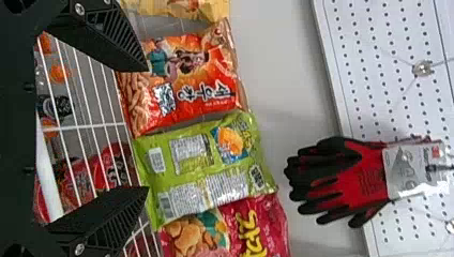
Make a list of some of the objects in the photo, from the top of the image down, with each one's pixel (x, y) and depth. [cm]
- white pegboard: [391, 62], 39.0 cm
- metal pegboard hook: [424, 67], 38.3 cm
- red snack bag: [191, 76], 38.0 cm
- green snack bag: [198, 168], 38.0 cm
- red black work glove: [337, 178], 34.3 cm
- red snack bag: [70, 202], 39.2 cm
- red snack bag: [257, 226], 41.7 cm

